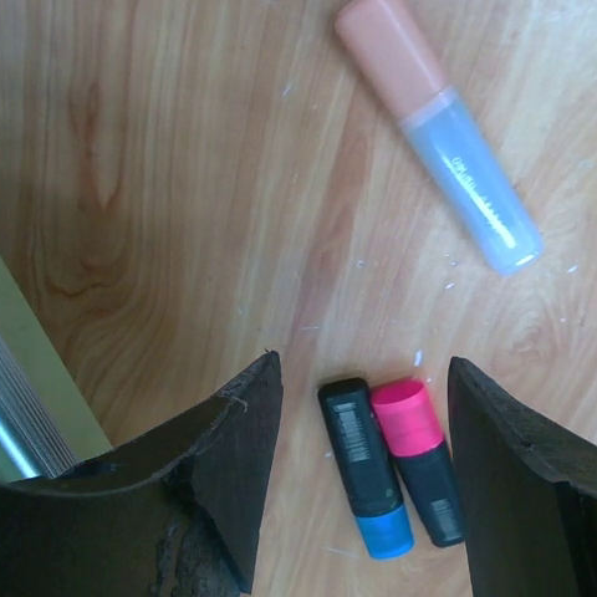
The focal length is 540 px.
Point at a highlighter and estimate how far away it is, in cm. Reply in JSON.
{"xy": [376, 25], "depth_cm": 17.6}
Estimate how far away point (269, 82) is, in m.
0.20
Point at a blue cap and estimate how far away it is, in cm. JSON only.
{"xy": [383, 529], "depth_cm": 27.4}
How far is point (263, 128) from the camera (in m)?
0.20
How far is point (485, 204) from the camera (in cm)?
20.5
